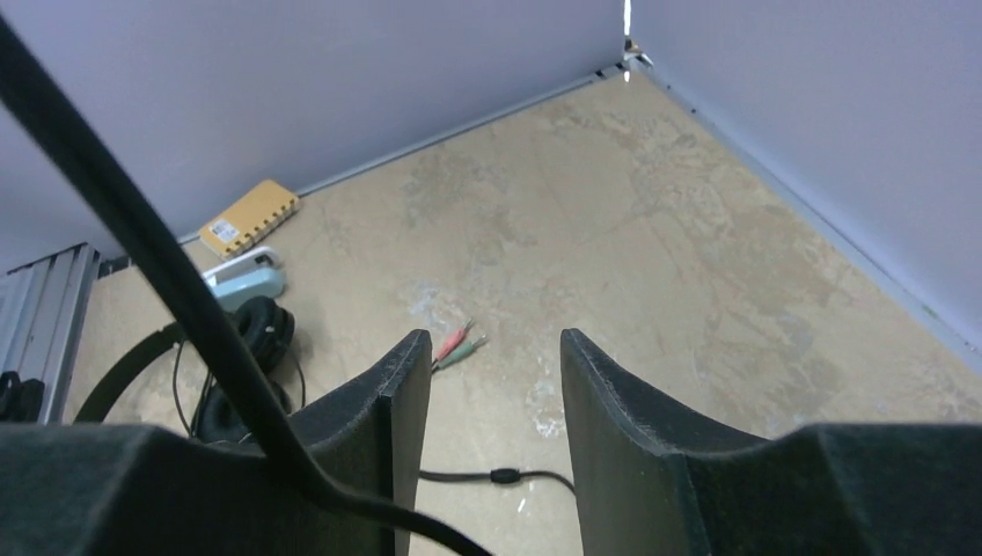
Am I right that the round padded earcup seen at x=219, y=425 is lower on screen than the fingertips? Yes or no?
yes
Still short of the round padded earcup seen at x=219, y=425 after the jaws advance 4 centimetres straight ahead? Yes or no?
yes
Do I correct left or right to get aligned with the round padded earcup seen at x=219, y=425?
left
